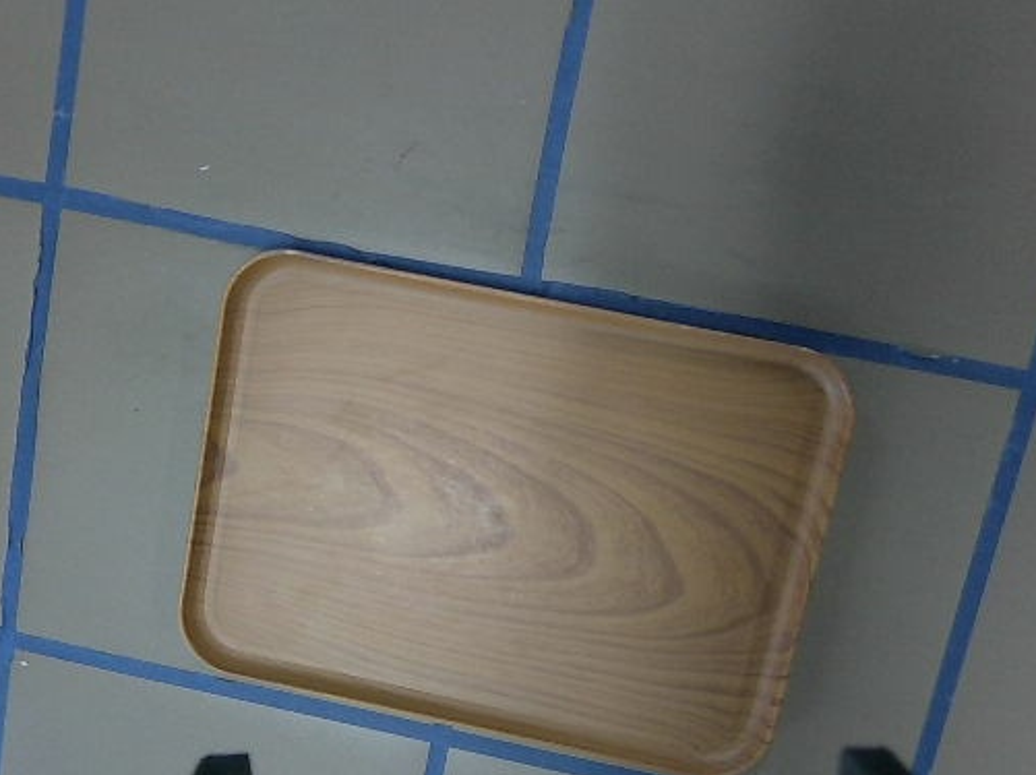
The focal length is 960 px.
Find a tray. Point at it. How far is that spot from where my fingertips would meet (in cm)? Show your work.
Where the fingertips would meet: pixel (538, 774), depth ≈ 16.0 cm
Tray: pixel (511, 515), depth ≈ 48.0 cm
Ahead = object depth − fingertip depth = 48.0 − 16.0 = 32.0 cm
Right of the fingertips ≈ 1.0 cm
Down from the fingertips ≈ -1.4 cm
Distance = √(ahead² + right² + down²) = √(32.0² + 1.0² + (-1.4)²) = 32.0 cm
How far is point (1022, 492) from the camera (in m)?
0.458
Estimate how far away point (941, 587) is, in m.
0.468
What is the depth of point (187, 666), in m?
0.512
